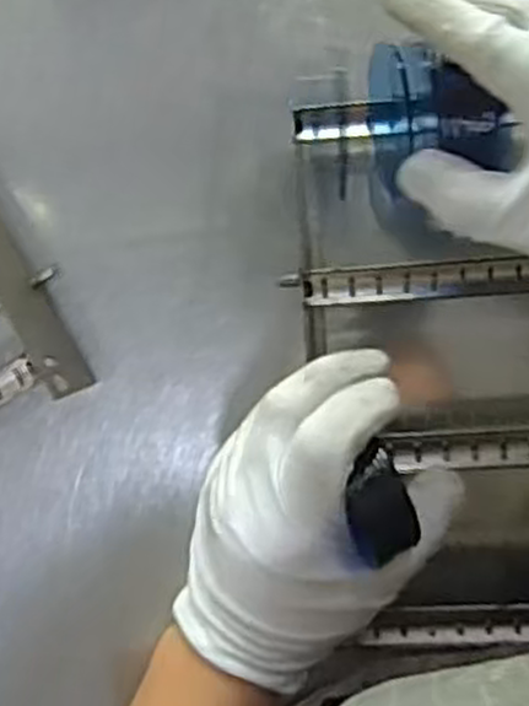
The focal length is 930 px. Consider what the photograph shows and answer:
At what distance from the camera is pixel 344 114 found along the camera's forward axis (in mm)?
415

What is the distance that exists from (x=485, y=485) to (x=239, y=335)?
21.5cm

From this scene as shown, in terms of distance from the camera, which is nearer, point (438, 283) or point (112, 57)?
point (438, 283)

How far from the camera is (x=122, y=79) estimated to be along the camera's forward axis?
1.602 ft

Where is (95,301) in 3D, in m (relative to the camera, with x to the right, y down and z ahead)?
(-0.091, -0.029, 0.498)

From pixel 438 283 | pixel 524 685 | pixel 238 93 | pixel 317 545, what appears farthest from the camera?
pixel 238 93

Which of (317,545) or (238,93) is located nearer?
(317,545)

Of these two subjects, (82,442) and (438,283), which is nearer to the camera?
(438,283)

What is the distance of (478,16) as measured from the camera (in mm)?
314

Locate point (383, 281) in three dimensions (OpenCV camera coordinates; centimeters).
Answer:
(5.4, -3.3, 42.0)

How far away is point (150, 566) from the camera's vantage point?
19.34 inches

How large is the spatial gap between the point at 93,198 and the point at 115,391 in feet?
0.340

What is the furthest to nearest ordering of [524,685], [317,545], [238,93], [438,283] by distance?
[238,93] > [438,283] > [317,545] > [524,685]

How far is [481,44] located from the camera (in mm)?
313

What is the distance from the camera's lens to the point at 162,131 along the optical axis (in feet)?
1.597

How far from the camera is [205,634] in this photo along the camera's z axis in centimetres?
40.2

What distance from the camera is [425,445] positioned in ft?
1.401

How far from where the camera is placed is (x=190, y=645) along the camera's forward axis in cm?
40.6

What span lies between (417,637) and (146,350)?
7.57 inches

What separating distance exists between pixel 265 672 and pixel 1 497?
18.3 centimetres

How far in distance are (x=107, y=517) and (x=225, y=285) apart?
134 mm

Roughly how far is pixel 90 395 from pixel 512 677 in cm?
27.9

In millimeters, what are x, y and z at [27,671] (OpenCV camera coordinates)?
(-122, 161, 504)
